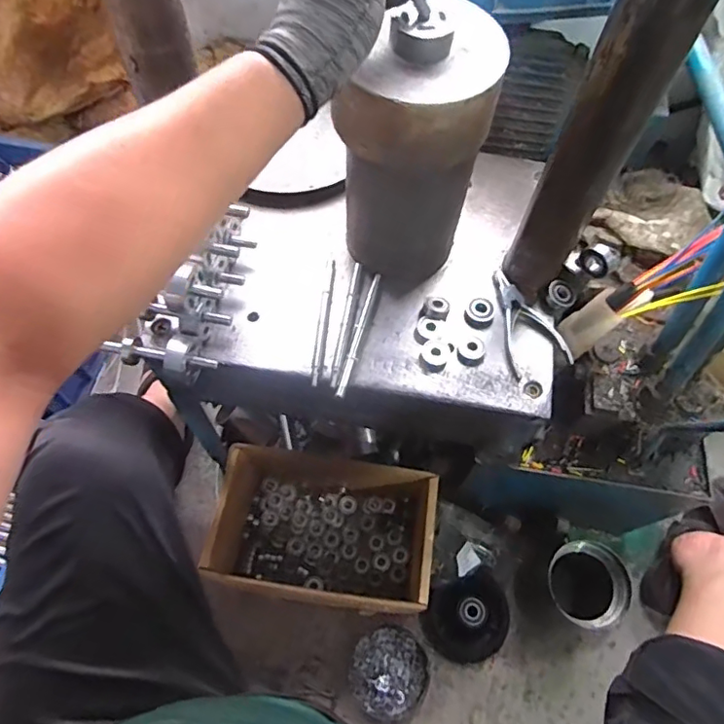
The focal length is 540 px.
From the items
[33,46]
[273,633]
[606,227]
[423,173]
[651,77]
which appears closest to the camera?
[651,77]

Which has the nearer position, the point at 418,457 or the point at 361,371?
the point at 361,371

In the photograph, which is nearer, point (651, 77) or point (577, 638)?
point (651, 77)

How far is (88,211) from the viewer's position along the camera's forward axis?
0.957ft

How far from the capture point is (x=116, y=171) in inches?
11.82

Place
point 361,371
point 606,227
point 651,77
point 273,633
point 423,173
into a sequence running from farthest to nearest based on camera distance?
point 273,633
point 606,227
point 361,371
point 423,173
point 651,77

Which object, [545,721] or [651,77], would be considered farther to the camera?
[545,721]

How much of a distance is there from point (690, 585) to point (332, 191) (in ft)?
2.69

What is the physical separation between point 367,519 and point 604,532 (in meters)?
0.45

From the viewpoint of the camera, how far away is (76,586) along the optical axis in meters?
0.46

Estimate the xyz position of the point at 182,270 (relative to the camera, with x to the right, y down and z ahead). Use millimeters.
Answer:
(-171, -88, 524)

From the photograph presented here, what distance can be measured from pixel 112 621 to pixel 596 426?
652 millimetres

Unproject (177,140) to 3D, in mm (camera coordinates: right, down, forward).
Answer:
(-107, -129, 321)

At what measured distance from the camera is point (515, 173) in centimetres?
73.0

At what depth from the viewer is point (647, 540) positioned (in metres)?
0.96

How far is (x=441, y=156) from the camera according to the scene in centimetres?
48.2

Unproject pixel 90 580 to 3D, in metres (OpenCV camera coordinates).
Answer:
(-0.234, 0.188, 0.466)

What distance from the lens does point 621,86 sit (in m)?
0.42

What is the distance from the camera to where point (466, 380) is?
0.60 metres

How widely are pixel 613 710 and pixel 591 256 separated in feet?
1.85

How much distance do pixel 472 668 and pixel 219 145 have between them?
863 mm

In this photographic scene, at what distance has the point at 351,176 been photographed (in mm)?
576

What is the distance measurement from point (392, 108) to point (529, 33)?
1.743ft
